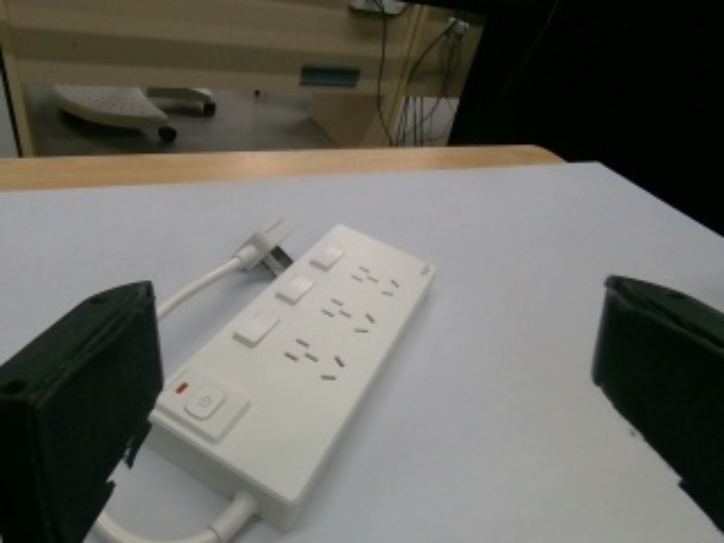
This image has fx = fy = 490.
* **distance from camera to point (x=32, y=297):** 11 inches
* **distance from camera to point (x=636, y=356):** 3 inches
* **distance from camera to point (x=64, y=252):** 13 inches
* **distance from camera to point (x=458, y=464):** 11 inches
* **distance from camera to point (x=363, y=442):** 10 inches
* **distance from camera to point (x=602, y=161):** 50 inches
